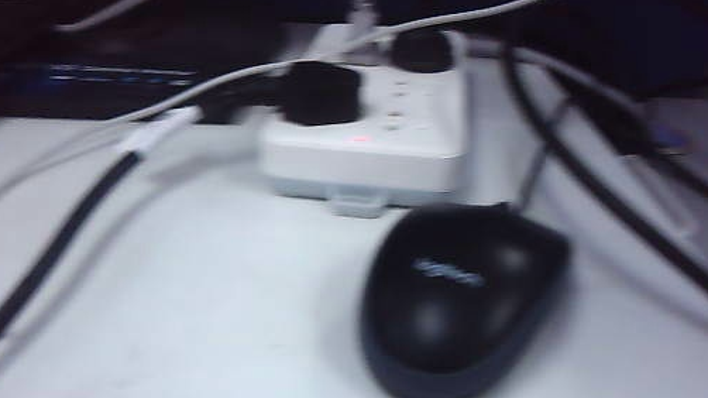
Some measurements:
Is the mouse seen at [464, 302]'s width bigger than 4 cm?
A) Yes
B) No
A
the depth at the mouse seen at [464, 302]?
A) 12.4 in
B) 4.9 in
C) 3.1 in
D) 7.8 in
D
